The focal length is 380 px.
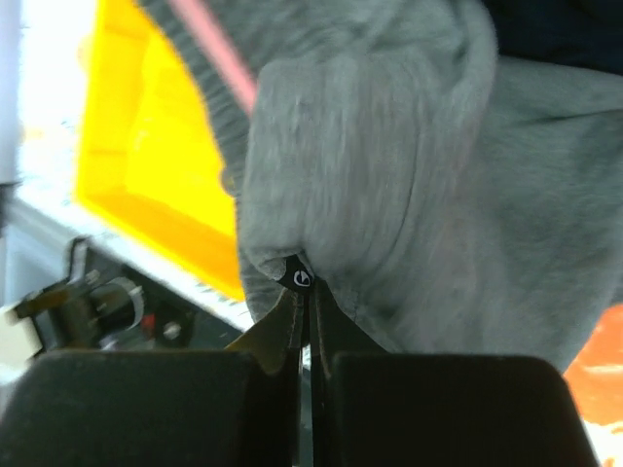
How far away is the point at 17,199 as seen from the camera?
1.879 ft

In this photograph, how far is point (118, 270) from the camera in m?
0.49

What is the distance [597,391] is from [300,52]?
28.7 centimetres

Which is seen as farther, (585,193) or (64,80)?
(64,80)

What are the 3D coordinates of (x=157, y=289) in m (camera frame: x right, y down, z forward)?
(-0.190, 0.063, 0.468)

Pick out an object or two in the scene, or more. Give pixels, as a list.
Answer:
- shorts (419, 215)

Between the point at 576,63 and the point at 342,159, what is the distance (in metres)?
0.19

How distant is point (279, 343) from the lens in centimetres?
8.3

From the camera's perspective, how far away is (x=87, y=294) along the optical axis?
425mm

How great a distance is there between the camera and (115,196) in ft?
1.43

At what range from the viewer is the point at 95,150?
40.9cm

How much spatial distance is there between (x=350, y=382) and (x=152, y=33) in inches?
18.26

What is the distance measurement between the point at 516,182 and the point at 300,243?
0.19 meters

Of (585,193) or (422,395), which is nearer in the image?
(422,395)

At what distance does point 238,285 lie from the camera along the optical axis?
341mm

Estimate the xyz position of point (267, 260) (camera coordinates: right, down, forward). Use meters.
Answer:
(-0.015, 0.008, 0.130)

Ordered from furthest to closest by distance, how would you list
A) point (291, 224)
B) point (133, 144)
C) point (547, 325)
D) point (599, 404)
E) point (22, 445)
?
1. point (133, 144)
2. point (599, 404)
3. point (547, 325)
4. point (291, 224)
5. point (22, 445)

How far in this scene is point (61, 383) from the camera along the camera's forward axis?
0.107 ft
